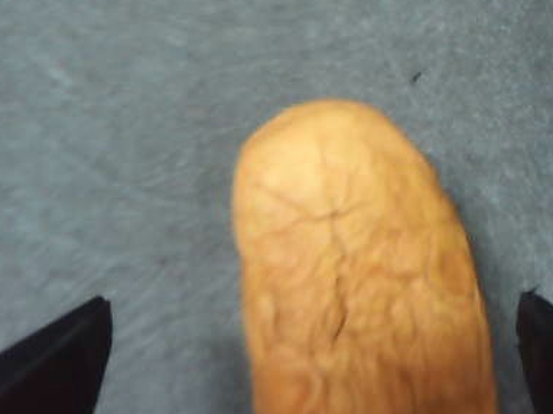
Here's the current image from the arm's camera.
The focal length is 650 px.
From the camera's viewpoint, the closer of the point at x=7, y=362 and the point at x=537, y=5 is the point at x=7, y=362.
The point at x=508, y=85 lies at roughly 18 cm from the camera.
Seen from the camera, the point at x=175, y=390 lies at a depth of 17 cm.
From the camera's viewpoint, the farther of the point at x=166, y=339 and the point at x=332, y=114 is the point at x=166, y=339.
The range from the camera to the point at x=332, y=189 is 13 cm.
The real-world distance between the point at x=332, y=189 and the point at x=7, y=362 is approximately 7 cm.
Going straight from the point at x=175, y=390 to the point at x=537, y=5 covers 15 cm.
